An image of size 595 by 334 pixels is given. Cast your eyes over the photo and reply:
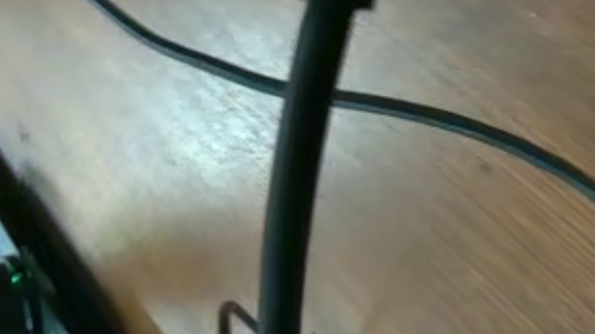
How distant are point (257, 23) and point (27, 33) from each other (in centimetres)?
23.7

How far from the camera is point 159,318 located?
37.4 cm

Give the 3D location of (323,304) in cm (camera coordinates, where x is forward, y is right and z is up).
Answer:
(27.6, 1.1, -5.8)

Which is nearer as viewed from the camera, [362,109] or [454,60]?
[454,60]

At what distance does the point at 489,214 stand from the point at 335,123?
7.4 centimetres

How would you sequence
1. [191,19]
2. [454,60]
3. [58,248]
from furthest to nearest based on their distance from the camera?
[58,248], [191,19], [454,60]

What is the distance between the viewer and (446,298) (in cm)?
23.2

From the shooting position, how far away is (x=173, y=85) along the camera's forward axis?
13.35 inches

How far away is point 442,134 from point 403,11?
4.5 centimetres

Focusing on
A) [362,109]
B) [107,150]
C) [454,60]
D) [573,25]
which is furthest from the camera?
[107,150]

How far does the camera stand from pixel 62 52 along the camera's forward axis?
0.423m

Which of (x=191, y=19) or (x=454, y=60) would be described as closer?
(x=454, y=60)

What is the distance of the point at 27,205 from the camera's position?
49.1 cm

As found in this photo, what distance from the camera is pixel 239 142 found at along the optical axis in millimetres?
307

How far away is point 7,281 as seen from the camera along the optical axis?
0.424 meters

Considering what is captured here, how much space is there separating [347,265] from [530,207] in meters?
0.082

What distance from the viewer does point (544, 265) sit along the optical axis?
8.03 inches

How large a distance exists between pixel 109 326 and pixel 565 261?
306mm

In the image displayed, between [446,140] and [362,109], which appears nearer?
[446,140]

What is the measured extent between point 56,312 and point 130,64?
166mm

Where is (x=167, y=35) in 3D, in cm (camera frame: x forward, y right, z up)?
(33.9, -6.5, 6.4)

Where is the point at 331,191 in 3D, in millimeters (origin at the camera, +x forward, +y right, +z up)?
(267, 13, -10)

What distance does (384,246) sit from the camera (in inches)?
9.84
